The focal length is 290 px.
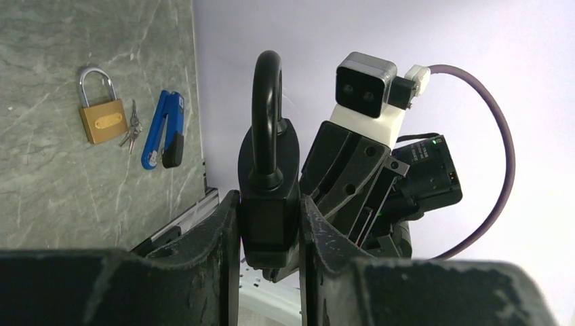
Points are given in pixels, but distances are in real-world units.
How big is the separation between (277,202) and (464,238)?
28.05 inches

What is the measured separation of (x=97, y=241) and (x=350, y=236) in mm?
393

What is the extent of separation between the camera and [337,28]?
2.027 feet

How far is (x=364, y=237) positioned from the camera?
0.784ft

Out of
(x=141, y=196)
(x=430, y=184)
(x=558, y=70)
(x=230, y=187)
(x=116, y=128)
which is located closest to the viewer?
(x=430, y=184)

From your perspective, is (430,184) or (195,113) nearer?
(430,184)

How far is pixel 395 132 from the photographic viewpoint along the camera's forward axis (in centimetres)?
24.2

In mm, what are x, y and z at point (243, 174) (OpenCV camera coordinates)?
(-17, 4, 118)

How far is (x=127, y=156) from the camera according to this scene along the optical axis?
481 millimetres

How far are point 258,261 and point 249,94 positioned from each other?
24.14 inches

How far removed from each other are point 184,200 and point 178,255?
0.62 m

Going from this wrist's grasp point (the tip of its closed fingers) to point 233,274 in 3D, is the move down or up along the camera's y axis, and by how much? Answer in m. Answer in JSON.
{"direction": "down", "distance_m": 0.019}

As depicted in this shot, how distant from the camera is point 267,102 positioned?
9.7 cm

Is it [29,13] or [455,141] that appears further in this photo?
[455,141]

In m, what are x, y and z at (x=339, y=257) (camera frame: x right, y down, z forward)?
(0.013, 0.023, 0.073)

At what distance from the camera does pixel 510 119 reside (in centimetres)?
59.0

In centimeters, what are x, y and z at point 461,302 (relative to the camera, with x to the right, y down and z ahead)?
(1.9, 1.5, 3.1)

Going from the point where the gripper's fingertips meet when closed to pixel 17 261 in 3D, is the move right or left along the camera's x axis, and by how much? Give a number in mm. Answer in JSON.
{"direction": "left", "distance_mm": 25}

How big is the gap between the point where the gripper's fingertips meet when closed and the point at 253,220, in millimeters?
31

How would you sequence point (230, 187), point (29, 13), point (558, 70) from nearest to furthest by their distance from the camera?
point (29, 13) < point (558, 70) < point (230, 187)

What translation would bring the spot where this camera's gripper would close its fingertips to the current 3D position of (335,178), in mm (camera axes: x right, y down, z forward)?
(43, -7, 72)

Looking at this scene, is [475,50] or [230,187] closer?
[475,50]

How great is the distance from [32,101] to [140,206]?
9.36 inches

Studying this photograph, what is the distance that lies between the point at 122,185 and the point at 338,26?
0.52 metres

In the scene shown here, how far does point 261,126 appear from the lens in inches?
3.96

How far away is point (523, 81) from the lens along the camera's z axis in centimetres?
56.8

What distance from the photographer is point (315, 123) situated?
2.238 feet
